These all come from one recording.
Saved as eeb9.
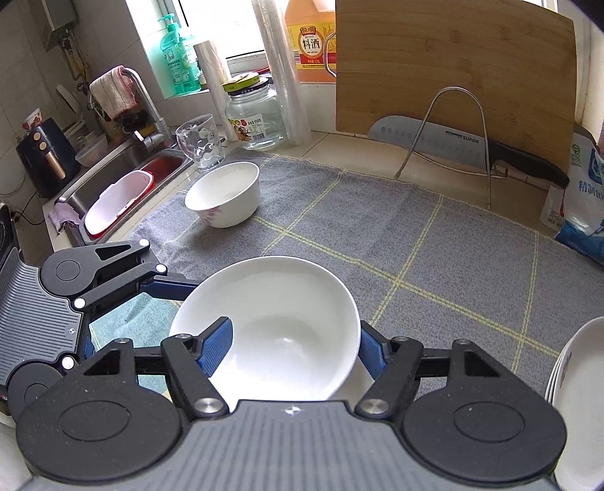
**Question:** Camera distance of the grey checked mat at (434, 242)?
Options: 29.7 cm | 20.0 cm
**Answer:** 29.7 cm

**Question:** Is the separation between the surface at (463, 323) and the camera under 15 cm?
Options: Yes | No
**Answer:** No

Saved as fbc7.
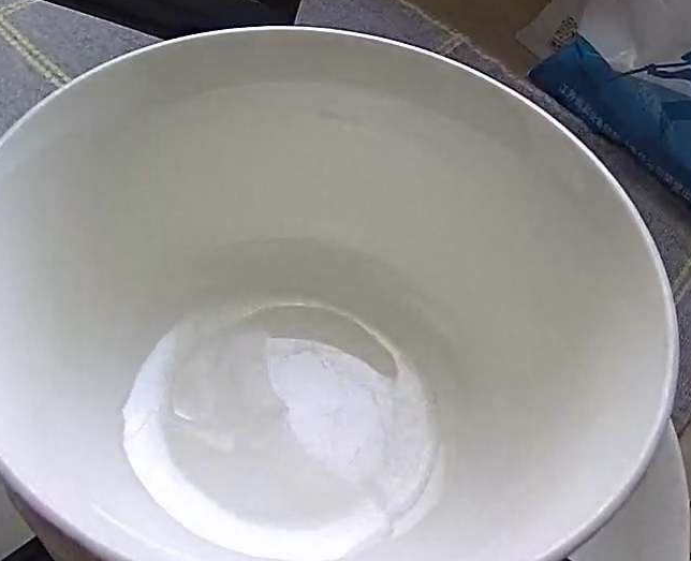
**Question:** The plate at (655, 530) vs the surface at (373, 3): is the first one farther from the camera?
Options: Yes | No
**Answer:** No

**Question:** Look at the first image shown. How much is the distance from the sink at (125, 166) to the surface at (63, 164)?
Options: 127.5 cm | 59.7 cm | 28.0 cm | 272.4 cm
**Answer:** 28.0 cm

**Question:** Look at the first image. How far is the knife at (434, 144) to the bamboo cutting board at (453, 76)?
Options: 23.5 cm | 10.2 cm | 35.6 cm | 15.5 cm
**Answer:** 10.2 cm

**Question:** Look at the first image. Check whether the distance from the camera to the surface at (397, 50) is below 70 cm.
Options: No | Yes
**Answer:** Yes

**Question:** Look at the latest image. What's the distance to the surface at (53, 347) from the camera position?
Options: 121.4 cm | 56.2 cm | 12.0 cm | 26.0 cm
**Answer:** 12.0 cm

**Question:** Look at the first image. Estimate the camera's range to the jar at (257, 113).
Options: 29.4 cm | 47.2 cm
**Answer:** 47.2 cm

